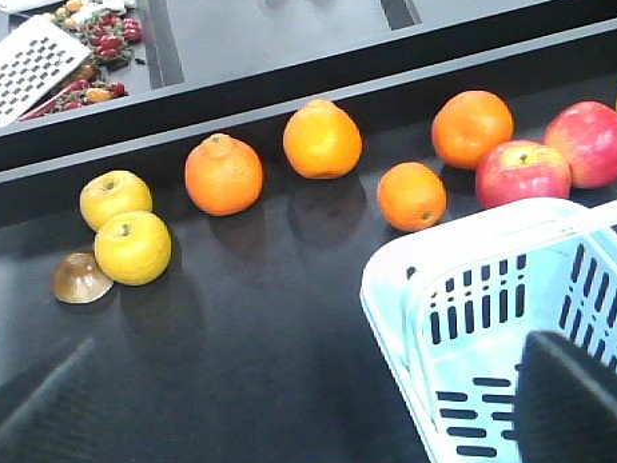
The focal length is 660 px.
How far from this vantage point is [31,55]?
42.29 inches

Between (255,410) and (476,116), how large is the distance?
392 mm

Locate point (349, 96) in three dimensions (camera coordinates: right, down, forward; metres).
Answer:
(0.051, -0.167, 0.815)

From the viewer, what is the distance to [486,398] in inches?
22.79

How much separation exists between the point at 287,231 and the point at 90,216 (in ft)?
0.74

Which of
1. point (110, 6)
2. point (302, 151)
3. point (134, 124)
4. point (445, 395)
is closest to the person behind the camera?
point (445, 395)

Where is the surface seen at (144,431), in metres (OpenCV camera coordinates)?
(-0.148, 0.181, 0.608)

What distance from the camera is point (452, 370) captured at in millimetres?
601

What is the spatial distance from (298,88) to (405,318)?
0.56m

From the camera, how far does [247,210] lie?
0.80 meters

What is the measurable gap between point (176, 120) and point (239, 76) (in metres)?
0.11

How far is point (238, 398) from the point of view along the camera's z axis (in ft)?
2.03

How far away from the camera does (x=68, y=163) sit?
81.0 cm

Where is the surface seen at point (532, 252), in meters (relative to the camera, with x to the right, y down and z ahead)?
(0.188, 0.018, 0.559)

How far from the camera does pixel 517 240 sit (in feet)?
1.26

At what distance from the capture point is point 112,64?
3.586 ft

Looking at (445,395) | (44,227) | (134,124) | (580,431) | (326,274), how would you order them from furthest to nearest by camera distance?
1. (134,124)
2. (44,227)
3. (326,274)
4. (445,395)
5. (580,431)

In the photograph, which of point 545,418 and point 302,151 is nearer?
point 545,418

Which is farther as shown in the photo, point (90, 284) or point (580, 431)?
point (90, 284)

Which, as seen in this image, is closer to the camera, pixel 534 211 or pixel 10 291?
pixel 534 211

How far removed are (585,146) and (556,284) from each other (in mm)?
183

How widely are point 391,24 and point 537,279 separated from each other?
600 mm

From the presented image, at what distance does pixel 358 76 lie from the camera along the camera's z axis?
35.95 inches
